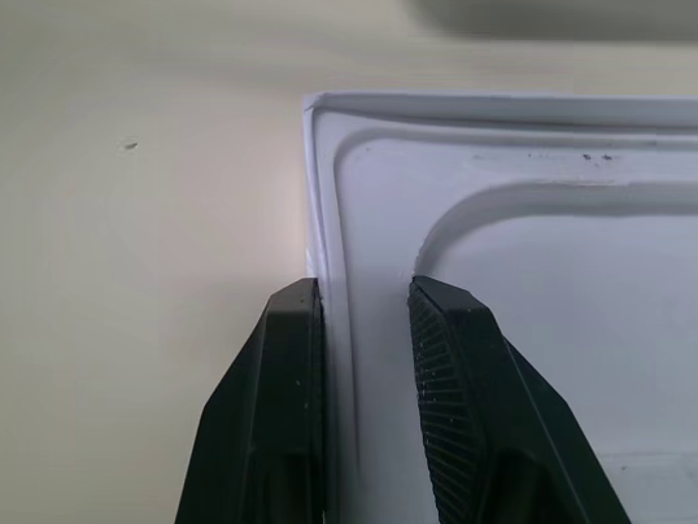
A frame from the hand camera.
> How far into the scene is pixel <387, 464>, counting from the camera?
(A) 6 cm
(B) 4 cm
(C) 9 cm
(C)
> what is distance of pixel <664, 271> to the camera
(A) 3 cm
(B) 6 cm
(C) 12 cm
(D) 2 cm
(C)
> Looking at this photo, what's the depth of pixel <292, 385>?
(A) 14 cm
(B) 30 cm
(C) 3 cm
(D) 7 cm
(D)
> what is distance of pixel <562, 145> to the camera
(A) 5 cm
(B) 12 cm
(B)
